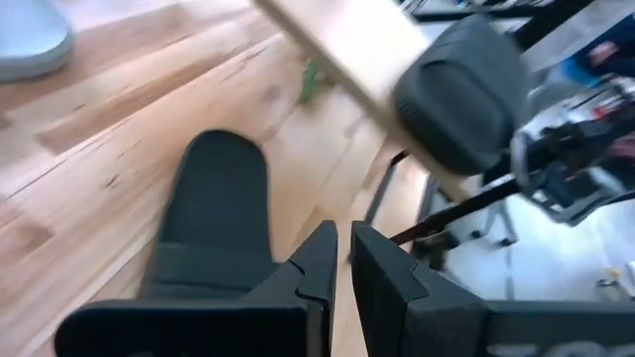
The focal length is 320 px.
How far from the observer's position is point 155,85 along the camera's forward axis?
0.315 meters

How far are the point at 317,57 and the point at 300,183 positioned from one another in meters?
0.156

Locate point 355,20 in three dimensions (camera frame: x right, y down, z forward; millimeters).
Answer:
(35, -156, 310)

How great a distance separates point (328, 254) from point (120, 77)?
1.020ft

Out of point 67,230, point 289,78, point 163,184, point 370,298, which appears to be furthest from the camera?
point 289,78

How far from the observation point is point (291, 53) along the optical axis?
48.6cm

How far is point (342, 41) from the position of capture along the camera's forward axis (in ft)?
0.900

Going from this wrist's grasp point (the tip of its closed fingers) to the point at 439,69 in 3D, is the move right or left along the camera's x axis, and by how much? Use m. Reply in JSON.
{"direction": "right", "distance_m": 0.074}

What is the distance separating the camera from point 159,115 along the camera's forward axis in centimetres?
30.2

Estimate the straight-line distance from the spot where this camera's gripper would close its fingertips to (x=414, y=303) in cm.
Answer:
5.3

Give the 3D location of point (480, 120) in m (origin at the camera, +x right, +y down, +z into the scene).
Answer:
(0.117, -0.044, 0.232)

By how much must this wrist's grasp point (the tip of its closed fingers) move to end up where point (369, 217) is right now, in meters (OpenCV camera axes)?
(0.053, 0.027, 0.300)

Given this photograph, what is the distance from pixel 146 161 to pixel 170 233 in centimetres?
8.1

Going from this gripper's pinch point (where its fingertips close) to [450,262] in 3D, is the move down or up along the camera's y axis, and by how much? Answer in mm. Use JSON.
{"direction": "down", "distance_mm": 401}

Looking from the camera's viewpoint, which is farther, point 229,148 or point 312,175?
point 312,175

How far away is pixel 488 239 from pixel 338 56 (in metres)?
2.086

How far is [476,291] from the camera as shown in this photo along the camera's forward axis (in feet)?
5.480

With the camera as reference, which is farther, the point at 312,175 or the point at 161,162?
the point at 312,175

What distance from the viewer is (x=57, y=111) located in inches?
9.88

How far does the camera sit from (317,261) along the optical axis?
73 millimetres

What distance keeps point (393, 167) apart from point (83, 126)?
0.389 m

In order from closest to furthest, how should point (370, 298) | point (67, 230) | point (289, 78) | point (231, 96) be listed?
point (370, 298) → point (67, 230) → point (231, 96) → point (289, 78)

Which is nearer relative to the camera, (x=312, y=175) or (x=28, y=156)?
(x=28, y=156)

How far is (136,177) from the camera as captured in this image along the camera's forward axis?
0.861 feet

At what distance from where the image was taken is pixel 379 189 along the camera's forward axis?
1.473ft

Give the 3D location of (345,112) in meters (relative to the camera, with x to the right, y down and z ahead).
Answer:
(0.040, -0.106, 0.494)

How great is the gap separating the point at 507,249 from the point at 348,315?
215.3 cm
